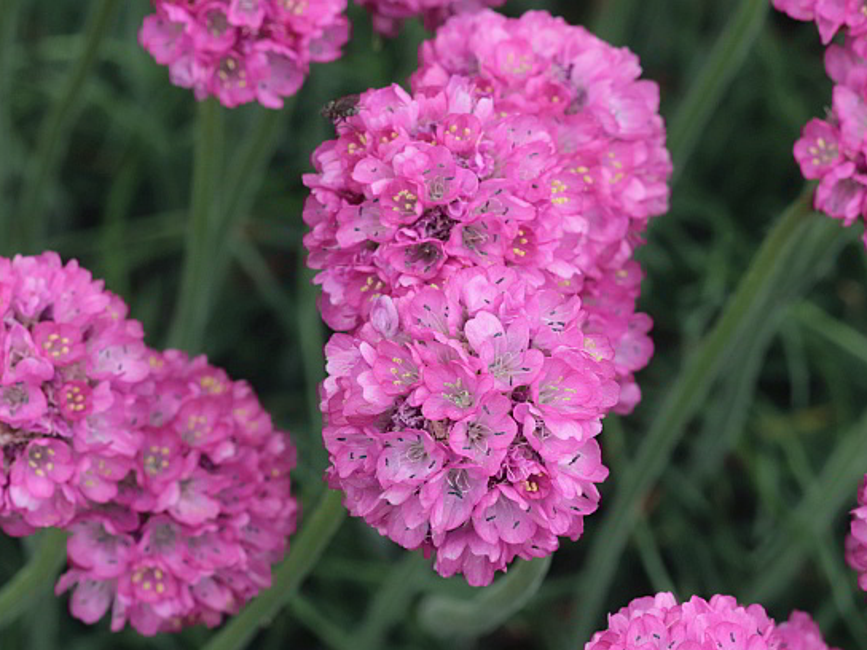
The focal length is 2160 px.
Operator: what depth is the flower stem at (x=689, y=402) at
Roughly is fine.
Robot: ~18 cm.
